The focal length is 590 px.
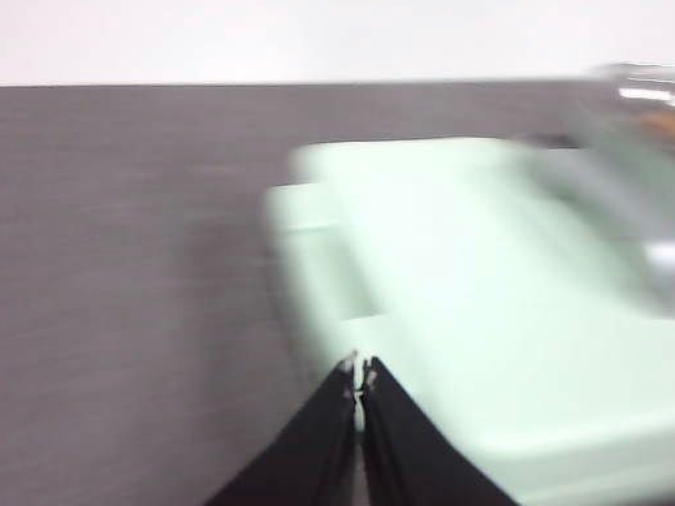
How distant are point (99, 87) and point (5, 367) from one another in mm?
391

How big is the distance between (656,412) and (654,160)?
0.519ft

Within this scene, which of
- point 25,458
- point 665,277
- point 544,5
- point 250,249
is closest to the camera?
point 665,277

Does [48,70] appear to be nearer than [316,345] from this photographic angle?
No

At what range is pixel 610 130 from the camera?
0.354 m

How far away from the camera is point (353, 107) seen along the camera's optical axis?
663 millimetres

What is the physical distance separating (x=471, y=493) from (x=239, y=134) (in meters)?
0.549

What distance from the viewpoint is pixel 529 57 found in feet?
2.588

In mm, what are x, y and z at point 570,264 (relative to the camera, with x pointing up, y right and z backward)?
(-6, 126, -317)

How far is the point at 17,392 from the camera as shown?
333 mm

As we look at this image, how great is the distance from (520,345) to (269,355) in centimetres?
16.1

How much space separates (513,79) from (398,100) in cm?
19.0

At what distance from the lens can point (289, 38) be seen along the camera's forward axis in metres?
0.682

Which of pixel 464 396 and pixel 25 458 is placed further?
pixel 25 458

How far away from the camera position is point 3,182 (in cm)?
49.0

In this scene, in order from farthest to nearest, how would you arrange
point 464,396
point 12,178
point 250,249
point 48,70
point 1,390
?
1. point 48,70
2. point 12,178
3. point 250,249
4. point 1,390
5. point 464,396

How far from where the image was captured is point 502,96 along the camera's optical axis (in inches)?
28.34

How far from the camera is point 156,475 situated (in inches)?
11.83

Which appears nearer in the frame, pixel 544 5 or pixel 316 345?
pixel 316 345

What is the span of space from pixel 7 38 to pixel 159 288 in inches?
14.82

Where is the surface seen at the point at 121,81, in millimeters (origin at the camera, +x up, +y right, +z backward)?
(190, -238, -661)

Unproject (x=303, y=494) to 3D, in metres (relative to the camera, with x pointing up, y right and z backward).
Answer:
(-0.031, -0.004, -0.076)

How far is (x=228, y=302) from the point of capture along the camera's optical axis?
401 mm
